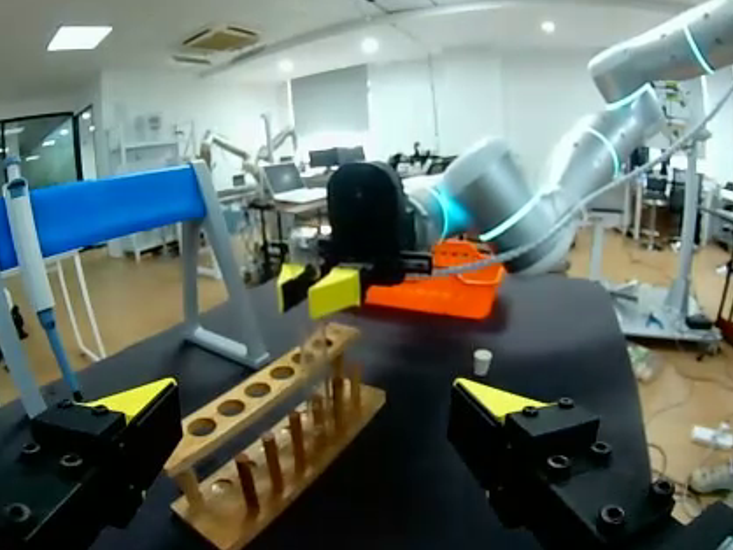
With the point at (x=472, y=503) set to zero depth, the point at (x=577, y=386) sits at 132 mm.
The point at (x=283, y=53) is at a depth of 4200 mm.
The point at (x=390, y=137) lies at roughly 5437 mm from the camera.
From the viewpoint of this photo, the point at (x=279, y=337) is 550 mm away.
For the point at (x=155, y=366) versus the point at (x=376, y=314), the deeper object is the point at (x=376, y=314).
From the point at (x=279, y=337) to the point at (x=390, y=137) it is 5379 mm.
